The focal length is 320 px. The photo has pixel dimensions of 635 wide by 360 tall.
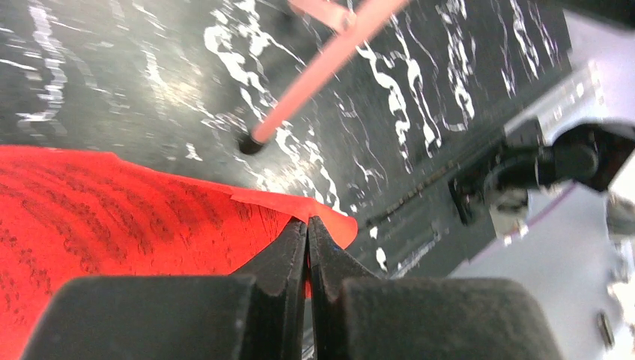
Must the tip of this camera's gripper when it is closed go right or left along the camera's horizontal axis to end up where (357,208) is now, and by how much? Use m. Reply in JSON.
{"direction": "right", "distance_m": 0.052}

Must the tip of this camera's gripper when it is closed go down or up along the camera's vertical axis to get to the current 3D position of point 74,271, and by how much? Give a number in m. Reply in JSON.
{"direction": "down", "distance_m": 0.048}

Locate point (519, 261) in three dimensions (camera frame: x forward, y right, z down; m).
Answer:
(0.480, 0.311, 0.117)

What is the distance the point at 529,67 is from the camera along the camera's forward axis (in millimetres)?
474

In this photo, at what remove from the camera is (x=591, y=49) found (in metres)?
0.532

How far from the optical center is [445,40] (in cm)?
39.5

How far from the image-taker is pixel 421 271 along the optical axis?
39.3cm

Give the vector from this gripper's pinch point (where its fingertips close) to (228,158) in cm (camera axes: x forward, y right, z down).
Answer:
(13.6, -7.1, -3.9)

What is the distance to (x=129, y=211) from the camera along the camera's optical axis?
0.250m

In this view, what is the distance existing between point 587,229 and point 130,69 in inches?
28.46

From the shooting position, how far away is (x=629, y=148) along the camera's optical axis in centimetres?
30.5

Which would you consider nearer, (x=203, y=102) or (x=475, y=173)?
(x=203, y=102)

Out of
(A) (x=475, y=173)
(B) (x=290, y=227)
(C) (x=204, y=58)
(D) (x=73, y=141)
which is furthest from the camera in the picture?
(A) (x=475, y=173)

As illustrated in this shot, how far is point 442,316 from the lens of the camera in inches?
1.23

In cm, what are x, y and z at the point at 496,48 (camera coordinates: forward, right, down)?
(43.9, 25.4, -18.5)

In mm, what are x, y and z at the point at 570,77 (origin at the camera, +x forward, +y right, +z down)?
(524, 425, -173)

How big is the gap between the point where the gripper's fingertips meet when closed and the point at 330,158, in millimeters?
188

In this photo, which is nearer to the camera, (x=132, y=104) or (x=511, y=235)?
(x=132, y=104)

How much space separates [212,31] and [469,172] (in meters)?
0.345

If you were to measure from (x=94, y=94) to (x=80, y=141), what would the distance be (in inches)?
1.45

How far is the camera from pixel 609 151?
1.041 feet

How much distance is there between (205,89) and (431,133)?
0.264 metres

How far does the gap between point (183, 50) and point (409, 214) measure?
0.292 metres

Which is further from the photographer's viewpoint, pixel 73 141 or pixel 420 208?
pixel 420 208

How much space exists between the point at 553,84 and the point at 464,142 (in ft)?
0.738

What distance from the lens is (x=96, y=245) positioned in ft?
0.792

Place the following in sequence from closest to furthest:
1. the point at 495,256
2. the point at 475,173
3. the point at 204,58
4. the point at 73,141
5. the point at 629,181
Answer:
the point at 73,141 → the point at 204,58 → the point at 629,181 → the point at 475,173 → the point at 495,256
